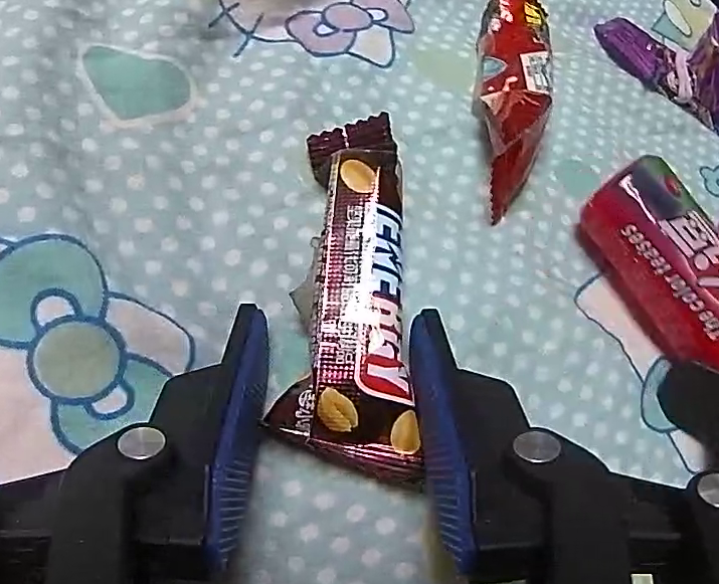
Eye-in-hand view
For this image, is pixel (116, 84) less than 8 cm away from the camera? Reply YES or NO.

NO

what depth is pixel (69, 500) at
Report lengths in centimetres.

7.0 cm

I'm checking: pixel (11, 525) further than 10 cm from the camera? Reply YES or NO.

NO

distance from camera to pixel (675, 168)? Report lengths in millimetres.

203 mm

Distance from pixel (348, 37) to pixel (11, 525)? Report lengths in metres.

0.157 m

